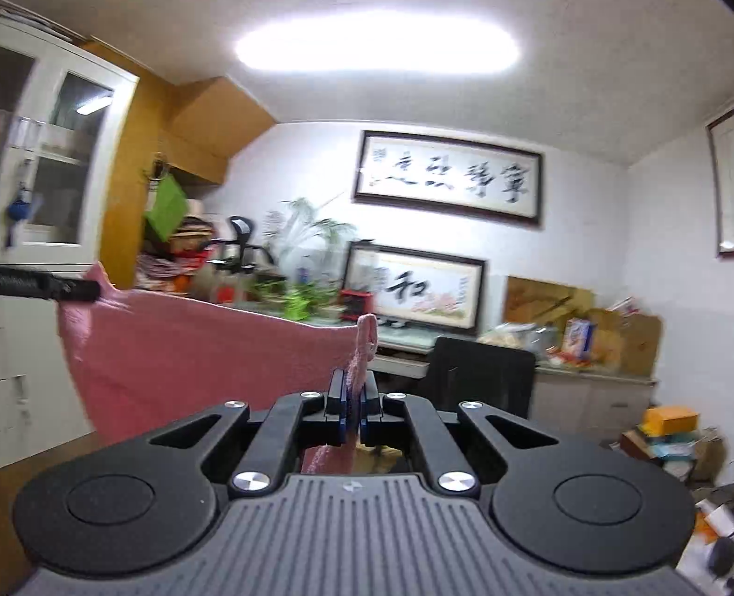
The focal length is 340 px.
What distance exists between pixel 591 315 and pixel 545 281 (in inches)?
14.22

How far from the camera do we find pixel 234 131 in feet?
6.689

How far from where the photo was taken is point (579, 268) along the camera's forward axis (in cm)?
186.3

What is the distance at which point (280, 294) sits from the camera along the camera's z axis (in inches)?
74.71

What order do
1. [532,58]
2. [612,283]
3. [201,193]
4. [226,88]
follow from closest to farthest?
[532,58]
[226,88]
[612,283]
[201,193]

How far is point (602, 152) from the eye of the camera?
1.663 metres

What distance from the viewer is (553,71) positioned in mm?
1112

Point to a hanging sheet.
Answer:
[190, 358]

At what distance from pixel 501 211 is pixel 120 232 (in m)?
2.191

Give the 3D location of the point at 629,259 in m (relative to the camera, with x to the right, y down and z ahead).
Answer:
(1.672, -0.241, 1.736)

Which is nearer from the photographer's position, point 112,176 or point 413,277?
point 112,176

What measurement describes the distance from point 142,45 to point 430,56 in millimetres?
1405

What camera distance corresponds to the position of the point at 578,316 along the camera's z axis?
6.012 ft

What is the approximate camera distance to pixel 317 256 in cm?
212.8

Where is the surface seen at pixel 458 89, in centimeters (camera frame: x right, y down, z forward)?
(47.5, -106.5, 150.5)

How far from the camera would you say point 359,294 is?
1877 millimetres

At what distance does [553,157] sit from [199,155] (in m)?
2.316

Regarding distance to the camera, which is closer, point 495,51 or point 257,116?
point 495,51
